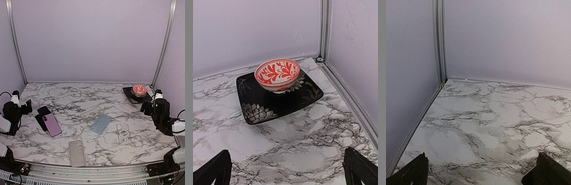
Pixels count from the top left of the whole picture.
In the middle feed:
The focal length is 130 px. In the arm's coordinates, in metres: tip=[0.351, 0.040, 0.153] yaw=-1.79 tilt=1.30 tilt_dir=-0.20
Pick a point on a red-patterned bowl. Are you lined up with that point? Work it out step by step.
Red-patterned bowl: at (277, 74)
Where the gripper would land if lowered vertically: (293, 184)
Error right in the image ≈ -0.031 m
Error up in the image ≈ 0.278 m
Image right, in the arm's axes = (cos(yaw), sin(yaw)) = (cos(-1.79), sin(-1.79)) = (-0.217, -0.976)
Image up, in the arm's axes = (-sin(yaw), cos(yaw)) = (0.976, -0.217)
Move = error right × image right + error up × image up = -0.031 × (-0.217, -0.976) + 0.278 × (0.976, -0.217) = (0.278, -0.030) m
New position = tip + move = (0.351, 0.040) + (0.278, -0.030) = (0.629, 0.010) m
Distance to move = √(0.278² + (-0.030)²) = 0.280 m
Lined up (within 0.02 m)? 0.280 ≥ 0.02, so no
